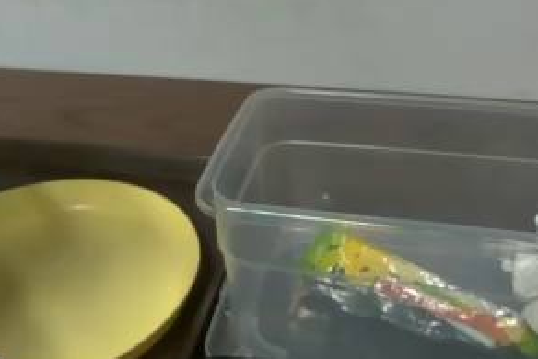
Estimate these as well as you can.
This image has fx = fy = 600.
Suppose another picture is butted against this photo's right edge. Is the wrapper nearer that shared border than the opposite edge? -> yes
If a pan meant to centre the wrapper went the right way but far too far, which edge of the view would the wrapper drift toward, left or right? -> left
